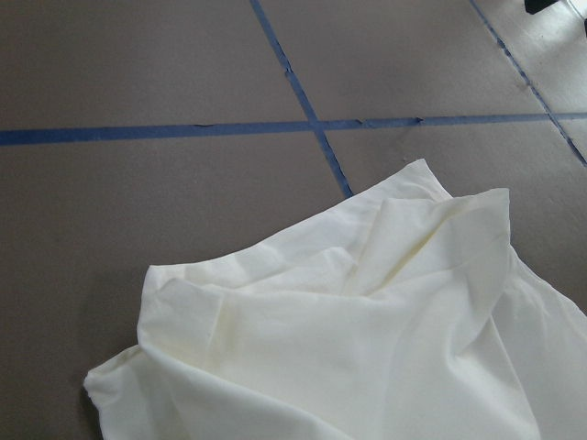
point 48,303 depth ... 204mm
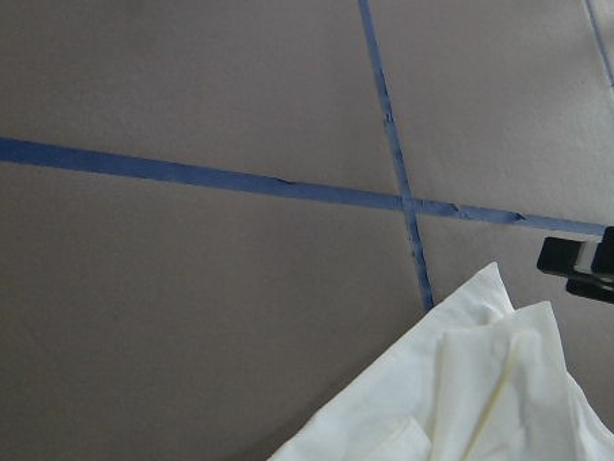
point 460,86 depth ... 488mm
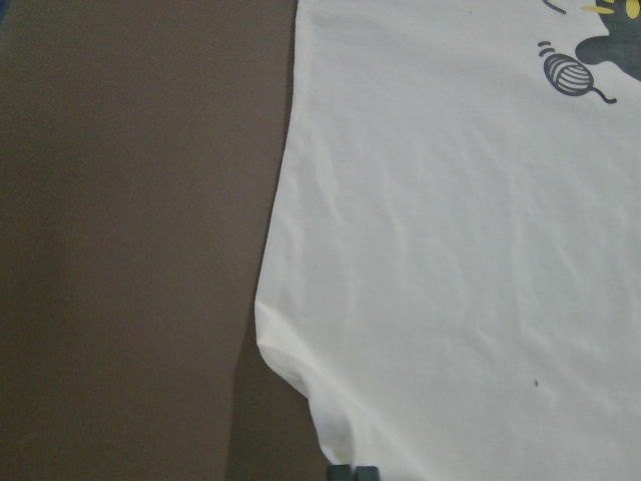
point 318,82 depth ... 251mm
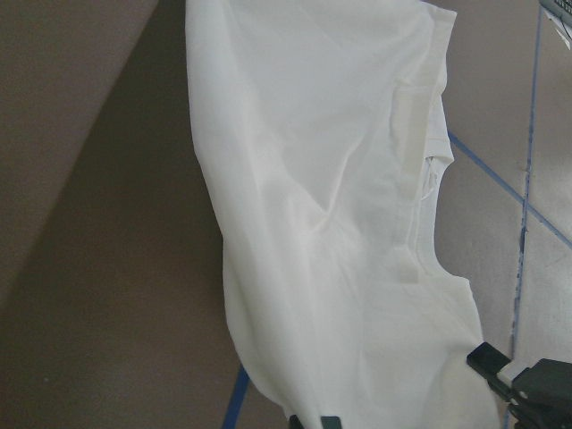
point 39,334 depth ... 226mm
